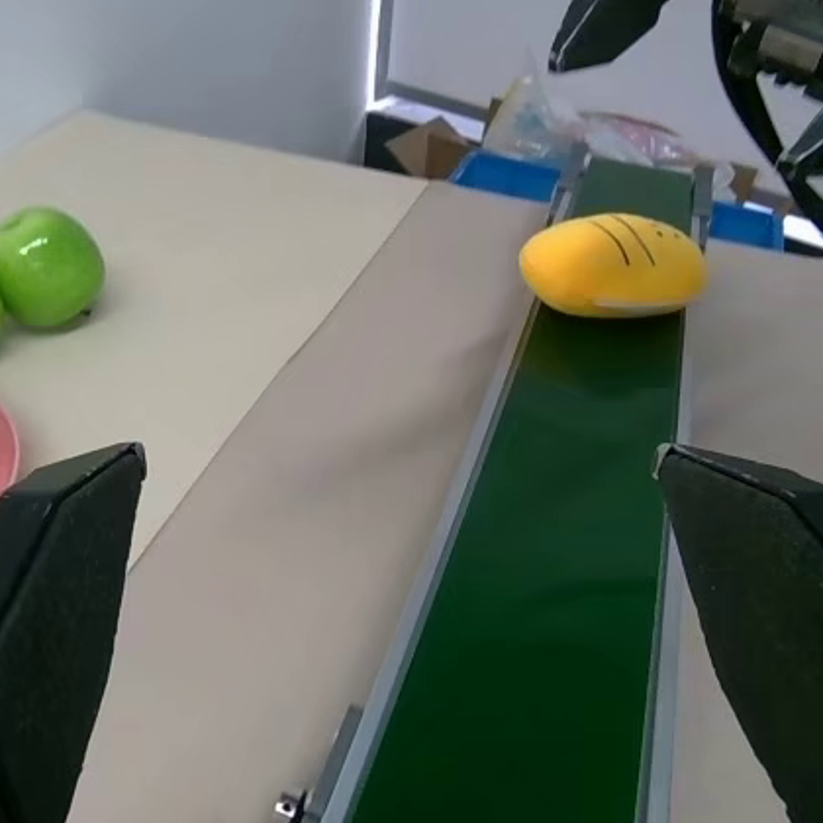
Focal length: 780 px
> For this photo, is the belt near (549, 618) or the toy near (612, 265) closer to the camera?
the belt
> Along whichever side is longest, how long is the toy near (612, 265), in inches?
about 4.0 inches
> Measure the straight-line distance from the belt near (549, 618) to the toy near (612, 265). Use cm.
about 20.9 centimeters
